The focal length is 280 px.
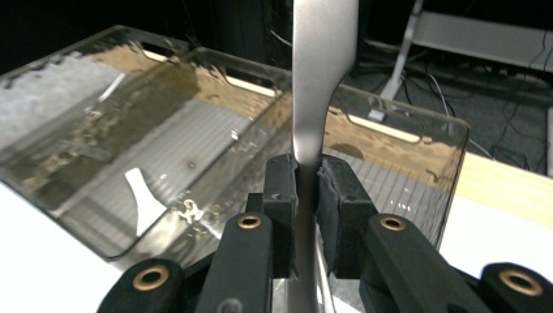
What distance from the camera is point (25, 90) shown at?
0.370 meters

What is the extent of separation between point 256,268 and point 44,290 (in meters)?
0.295

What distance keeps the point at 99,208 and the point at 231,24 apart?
1.297 metres

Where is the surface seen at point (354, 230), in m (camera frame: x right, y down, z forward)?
(0.020, 0.019, 0.073)

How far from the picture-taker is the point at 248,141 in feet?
0.905

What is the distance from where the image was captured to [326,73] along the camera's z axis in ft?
0.284

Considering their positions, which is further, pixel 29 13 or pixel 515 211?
pixel 29 13

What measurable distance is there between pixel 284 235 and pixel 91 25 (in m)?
1.014

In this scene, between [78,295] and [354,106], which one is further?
[354,106]

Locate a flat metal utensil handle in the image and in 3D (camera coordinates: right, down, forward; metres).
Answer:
(322,72), at (0.014, -0.026, 0.087)

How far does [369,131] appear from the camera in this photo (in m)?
0.326

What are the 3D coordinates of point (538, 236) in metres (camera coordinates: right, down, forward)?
(0.244, 0.075, 0.262)

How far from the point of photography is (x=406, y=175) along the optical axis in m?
0.316

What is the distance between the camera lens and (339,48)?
0.084 m

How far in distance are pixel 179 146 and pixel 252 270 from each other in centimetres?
33.0

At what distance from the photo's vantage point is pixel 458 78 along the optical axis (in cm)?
153.3

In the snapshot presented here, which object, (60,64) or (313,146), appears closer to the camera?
(313,146)

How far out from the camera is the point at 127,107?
0.333m
